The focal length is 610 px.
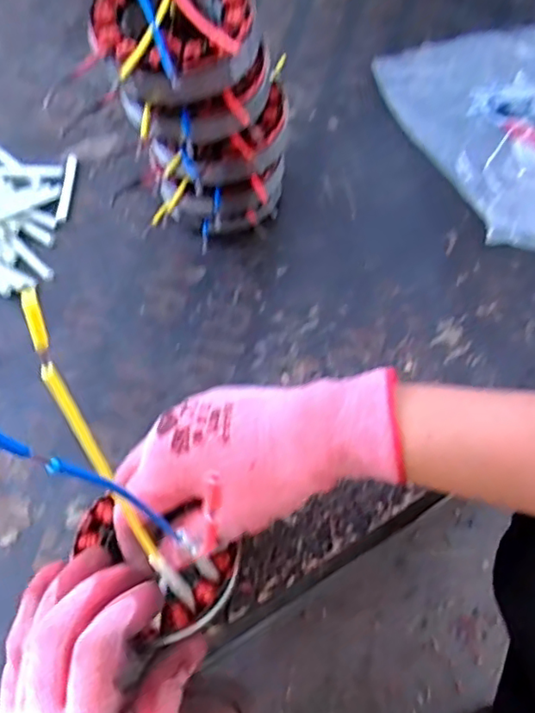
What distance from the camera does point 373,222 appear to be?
1.496 ft

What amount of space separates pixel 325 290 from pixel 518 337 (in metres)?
0.138

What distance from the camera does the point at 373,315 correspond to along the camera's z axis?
41.9cm

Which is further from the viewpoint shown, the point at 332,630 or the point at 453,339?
the point at 332,630

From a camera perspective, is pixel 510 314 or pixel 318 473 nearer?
pixel 318 473

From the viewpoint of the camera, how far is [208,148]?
0.372m

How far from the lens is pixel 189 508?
11.52 inches

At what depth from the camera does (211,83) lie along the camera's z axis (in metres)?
0.330

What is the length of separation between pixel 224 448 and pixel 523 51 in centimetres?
46.6

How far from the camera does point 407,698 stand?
792mm

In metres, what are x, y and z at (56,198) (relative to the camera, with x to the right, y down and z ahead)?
(-0.154, -0.116, 0.468)

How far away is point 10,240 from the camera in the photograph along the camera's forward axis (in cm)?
44.9

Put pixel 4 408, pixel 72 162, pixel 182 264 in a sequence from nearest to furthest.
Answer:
pixel 4 408, pixel 182 264, pixel 72 162

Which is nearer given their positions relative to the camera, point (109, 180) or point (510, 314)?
point (510, 314)

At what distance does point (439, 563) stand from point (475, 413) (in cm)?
65.6

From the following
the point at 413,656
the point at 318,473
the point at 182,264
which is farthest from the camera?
the point at 413,656

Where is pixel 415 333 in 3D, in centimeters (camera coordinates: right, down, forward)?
(10.2, -1.6, 41.2)

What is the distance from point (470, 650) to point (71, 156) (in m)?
0.783

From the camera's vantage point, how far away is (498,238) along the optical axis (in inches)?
14.72

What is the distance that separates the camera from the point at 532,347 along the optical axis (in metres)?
0.405

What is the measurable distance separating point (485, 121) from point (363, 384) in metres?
0.293

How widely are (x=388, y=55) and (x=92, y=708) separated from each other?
0.527 metres

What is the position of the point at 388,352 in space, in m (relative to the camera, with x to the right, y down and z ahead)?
(0.083, -0.003, 0.409)
